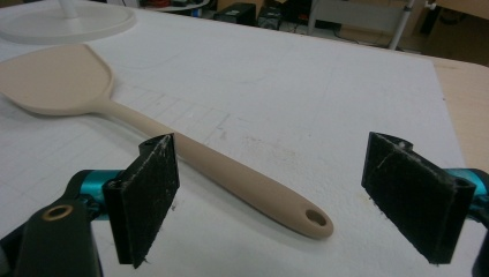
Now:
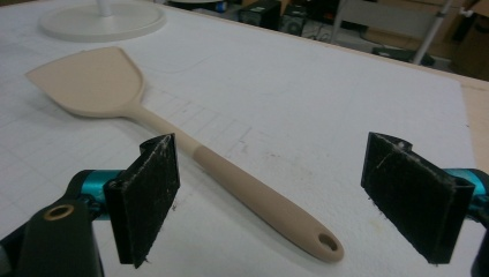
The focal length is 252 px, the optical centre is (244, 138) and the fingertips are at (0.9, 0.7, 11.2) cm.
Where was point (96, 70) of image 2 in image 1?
[59, 68]
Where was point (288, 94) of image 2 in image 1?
[266, 81]
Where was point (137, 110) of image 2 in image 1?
[107, 105]
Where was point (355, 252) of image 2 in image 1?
[345, 225]
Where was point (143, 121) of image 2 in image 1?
[114, 116]
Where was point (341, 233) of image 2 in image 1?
[330, 208]
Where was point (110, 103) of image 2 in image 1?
[76, 100]
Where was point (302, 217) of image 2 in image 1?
[288, 194]
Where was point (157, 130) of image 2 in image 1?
[131, 125]
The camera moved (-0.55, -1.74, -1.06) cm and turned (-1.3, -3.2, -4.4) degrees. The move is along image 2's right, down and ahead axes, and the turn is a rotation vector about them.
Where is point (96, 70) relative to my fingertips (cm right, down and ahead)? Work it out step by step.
Match in image 1: (59, 68)
Lens distortion: small
Corrected for the turn = (59, 68) rotated by (1.3, 3.2, 4.4) degrees = (84, 51)
Shift in y = 51 - 70 = -19 px
Pixels from centre = 51 - 138 = -87 px
Depth = (focal length · move down - pixels from centre · move ahead) / shift = (252 · (-1.74) - (-87) · (-1.06)) / (-19) = (-438.48 - 92.22) / (-19) = -530.7 / (-19) = 27.9 cm
Right of the camera ≈ -16.6 cm
Down from the camera ≈ -7.5 cm
Offset = (right, down, depth) - fingertips = (-16.6, -7.5, 27.9) - (0.9, 0.7, 11.2) = (-17.5, -8.2, 16.7) cm
Between the fingers? no
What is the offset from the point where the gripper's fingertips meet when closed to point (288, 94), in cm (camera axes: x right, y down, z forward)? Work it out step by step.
Match in image 1: (266, 81)
Lens distortion: small
Corrected for the turn = (266, 81) rotated by (1.3, 3.2, 4.4) degrees = (285, 77)
Shift in y = 77 - 94 = -17 px
Pixels from centre = 77 - 138 = -61 px
Depth = (focal length · move down - pixels from centre · move ahead) / shift = (252 · (-1.74) - (-61) · (-1.06)) / (-17) = (-438.48 - 64.66) / (-17) = -503.14 / (-17) = 29.6 cm
Right of the camera = (x - centre x) · depth / focal length = (288 - 244) · 29.6 / 252 = 5.2 cm
Down from the camera = (y - centre y) · depth / focal length = (94 - 138) · 29.6 / 252 = -5.2 cm
Offset = (right, down, depth) - fingertips = (5.2, -5.2, 29.6) - (0.9, 0.7, 11.2) = (4.3, -5.9, 18.4) cm
Between the fingers? no
